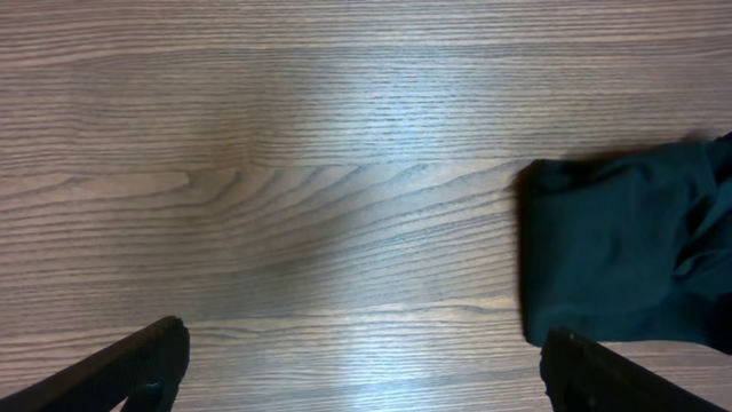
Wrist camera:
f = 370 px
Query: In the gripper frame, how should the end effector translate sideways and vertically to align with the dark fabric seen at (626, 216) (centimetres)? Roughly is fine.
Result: right 22 centimetres / down 8 centimetres
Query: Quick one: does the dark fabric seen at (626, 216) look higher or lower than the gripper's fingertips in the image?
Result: higher
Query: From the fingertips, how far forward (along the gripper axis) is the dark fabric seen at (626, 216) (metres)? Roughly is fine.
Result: 0.21 metres
